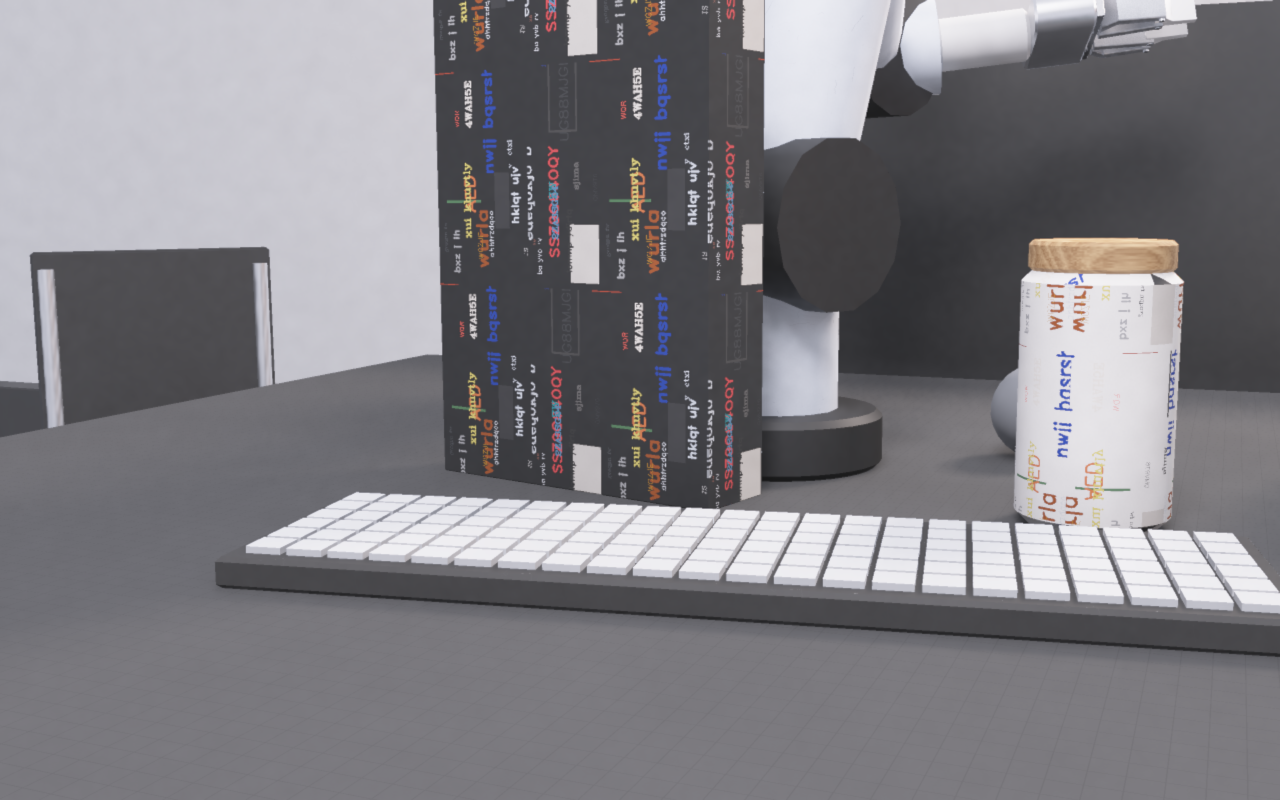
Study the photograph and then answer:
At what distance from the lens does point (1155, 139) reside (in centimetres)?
123.7

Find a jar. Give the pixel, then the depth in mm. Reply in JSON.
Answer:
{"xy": [1098, 383], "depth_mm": 651}

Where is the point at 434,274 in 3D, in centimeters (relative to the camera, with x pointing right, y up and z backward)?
(-66.9, 40.8, -447.1)

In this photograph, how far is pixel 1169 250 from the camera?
0.65 metres

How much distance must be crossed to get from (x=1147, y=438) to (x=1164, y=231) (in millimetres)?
655

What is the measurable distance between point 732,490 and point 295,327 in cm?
404.0

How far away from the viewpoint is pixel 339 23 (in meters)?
4.41

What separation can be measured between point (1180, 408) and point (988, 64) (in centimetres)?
31.5

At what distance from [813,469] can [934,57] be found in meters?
0.45

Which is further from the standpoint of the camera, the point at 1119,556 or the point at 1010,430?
the point at 1010,430

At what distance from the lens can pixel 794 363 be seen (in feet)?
2.68

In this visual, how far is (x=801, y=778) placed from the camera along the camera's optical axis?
0.39 meters

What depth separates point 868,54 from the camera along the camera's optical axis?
2.700ft

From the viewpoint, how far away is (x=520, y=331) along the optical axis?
31.07 inches

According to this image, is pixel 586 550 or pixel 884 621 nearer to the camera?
pixel 884 621

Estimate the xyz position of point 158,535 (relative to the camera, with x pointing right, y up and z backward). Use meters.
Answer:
(-0.238, -0.067, -0.680)

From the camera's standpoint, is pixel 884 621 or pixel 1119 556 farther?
pixel 1119 556

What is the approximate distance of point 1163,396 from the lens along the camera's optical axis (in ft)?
2.16
